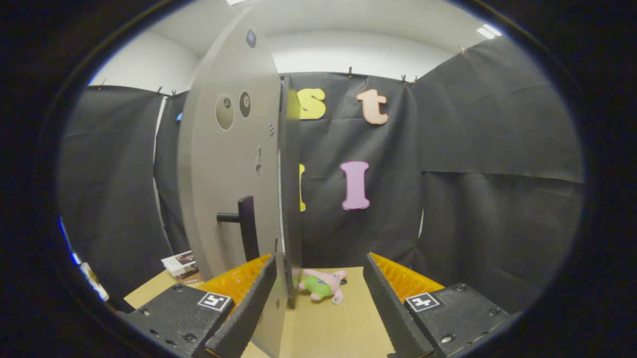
- what depth is the small booklet located at (179, 263) at
Use m. Return JSON.
- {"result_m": 0.558}
- What depth does the camera see point (316, 238) at, in m? Return JSON.
- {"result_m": 1.017}
- Compute the norm of the vector from the small booklet located at (179, 263) to the pink-and-green plush toy located at (323, 285). Use m. Return JSON.
- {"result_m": 0.703}
- how much deeper in the frame is point (435, 269) than the pink-and-green plush toy located at (323, 285)
Use m. Return JSON.
- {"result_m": 0.123}
- At what distance from the camera does point (356, 200) appear, in m? Return JSON.
- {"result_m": 0.992}
- Camera-to-point (380, 117) range, in m? Return JSON.
- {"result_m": 0.965}
- I want to know how far point (364, 250) is from the camera. Use m. Return JSON.
- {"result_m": 0.996}
- Please compute the straight-line distance between point (380, 117) and point (364, 250). Use m. Return JSON.
- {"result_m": 0.934}
